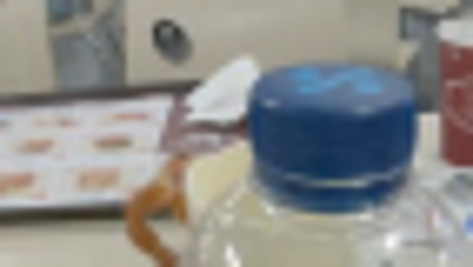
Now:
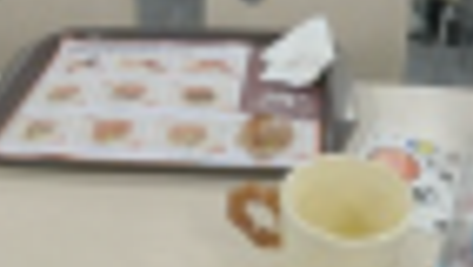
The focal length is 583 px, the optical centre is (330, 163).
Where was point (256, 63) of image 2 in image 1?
[179, 109]
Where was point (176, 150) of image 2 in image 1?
[85, 194]
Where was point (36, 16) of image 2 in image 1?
out of view
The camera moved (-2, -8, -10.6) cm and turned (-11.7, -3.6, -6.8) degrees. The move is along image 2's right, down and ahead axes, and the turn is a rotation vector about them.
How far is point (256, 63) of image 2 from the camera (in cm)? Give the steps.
In image 1: (179, 109)
Lens distortion: small
Corrected for the turn = (179, 109) rotated by (11.7, 3.6, 6.8) degrees = (227, -29)
Parallax in y = -29 - 63 = -92 px
Pixels from centre = -29 - 163 = -192 px
Depth = (focal length * move down - pixels from centre * move ahead) / parallax = (583 * (-8) - (-192) * (-10.6)) / (-92) = (-4664 - 2035.2) / (-92) = -6699.2 / (-92) = 72.8 cm
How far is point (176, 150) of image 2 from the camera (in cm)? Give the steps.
In image 1: (85, 194)
Lens distortion: too large to triangulate
Estimated depth ~ 57.9 cm
